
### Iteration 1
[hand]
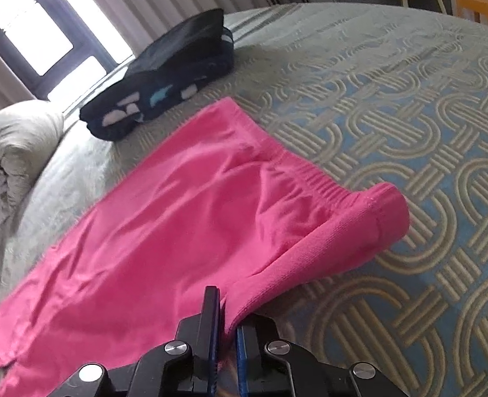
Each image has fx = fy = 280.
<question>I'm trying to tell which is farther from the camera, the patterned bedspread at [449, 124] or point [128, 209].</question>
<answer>Point [128, 209], it's more distant.</answer>

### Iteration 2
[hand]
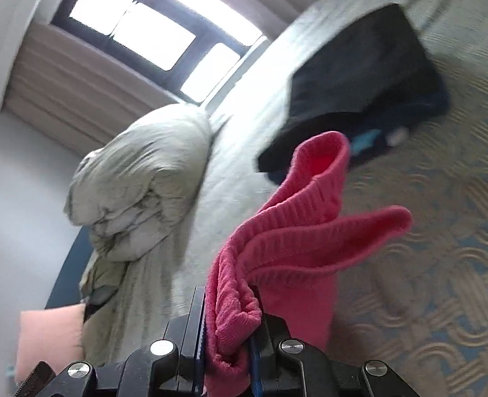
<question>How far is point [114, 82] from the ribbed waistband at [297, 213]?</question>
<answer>I'd say 92 inches.</answer>
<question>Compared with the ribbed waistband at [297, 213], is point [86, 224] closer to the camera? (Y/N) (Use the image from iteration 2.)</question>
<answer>N</answer>
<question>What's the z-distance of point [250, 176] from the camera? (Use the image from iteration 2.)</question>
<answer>Estimated at 25 inches.</answer>
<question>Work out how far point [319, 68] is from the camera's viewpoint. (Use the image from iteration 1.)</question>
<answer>Point [319, 68] sits about 12 inches away.</answer>
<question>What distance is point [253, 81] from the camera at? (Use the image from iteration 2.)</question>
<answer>Maybe 44 inches.</answer>
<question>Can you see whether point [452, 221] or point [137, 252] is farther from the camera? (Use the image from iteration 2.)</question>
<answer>Point [137, 252], I'd say.</answer>
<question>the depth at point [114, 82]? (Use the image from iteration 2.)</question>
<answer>Maybe 77 inches.</answer>
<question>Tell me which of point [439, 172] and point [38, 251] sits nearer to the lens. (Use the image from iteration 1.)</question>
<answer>Point [439, 172].</answer>
